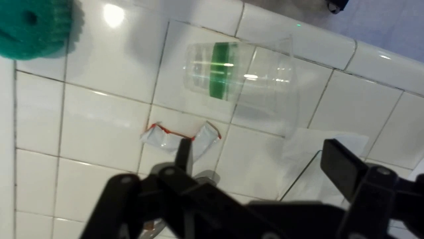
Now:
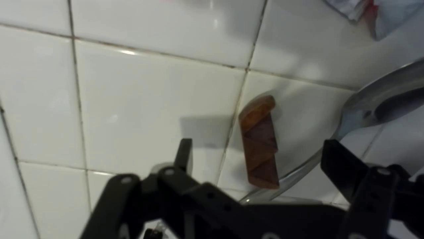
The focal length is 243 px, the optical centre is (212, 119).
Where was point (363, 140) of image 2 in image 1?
hidden
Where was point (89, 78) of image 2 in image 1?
[62, 174]
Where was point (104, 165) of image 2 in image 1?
[63, 216]
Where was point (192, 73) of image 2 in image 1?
[111, 174]
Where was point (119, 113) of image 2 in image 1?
[75, 190]
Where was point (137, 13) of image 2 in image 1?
[88, 151]
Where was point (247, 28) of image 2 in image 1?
[135, 159]
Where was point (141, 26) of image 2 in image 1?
[89, 155]
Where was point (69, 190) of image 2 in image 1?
[40, 230]
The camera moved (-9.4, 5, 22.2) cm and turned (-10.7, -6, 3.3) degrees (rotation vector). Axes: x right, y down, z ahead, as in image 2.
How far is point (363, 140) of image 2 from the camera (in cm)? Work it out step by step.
In image 1: hidden, so can't triangulate
Estimated depth ≈ 19.0 cm
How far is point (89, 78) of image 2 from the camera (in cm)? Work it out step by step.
In image 1: (62, 174)
Lens distortion: small
Without the rotation = (62, 174) rotated by (10.7, 6, -3.3) degrees = (100, 133)
Disparity in y = 133 - 78 = 55 px
Pixels from centre = 133 - 119 = 14 px
Depth = (focal length * move down - pixels from centre * move ahead) / disparity = (243 * 5 - 14 * 22.2) / 55 = (1215 - 310.8) / 55 = 904.2 / 55 = 16.4 cm
